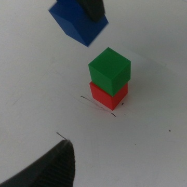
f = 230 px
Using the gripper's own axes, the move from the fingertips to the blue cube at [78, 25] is 2.7 inches to the left, 2.0 inches up and 7.7 inches forward.
